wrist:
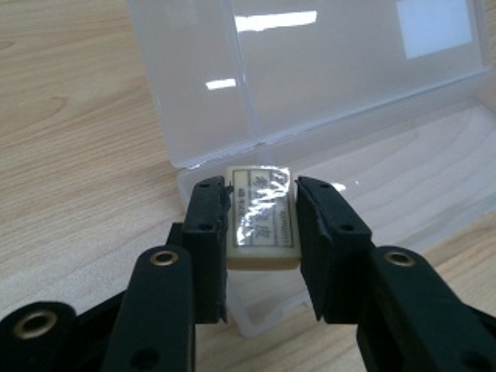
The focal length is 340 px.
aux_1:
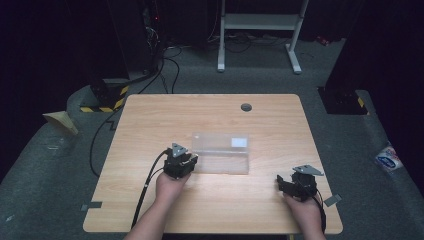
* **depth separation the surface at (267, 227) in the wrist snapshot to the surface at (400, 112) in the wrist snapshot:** 10.2 cm
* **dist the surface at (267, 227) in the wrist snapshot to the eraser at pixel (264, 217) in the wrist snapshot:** 0.4 cm
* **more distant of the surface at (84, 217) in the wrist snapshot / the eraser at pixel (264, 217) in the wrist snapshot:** The surface at (84, 217) in the wrist snapshot
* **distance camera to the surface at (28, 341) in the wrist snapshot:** 5.1 cm
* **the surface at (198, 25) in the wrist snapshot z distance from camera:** 13.9 cm
